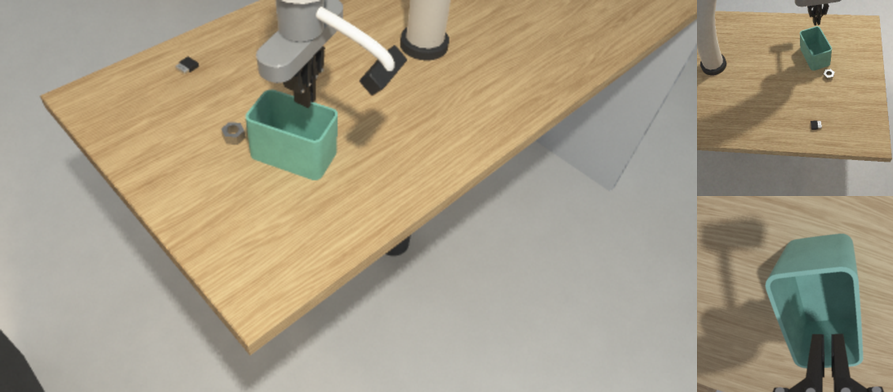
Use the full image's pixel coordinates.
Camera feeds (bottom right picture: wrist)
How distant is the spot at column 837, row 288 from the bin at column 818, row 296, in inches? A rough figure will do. 1 in
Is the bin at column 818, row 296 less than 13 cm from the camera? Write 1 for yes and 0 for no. 0
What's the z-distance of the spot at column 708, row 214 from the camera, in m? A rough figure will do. 0.23 m
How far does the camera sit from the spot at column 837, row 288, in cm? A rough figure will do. 26 cm
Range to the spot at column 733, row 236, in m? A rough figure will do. 0.25 m
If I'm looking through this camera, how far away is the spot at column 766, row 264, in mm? 260 mm
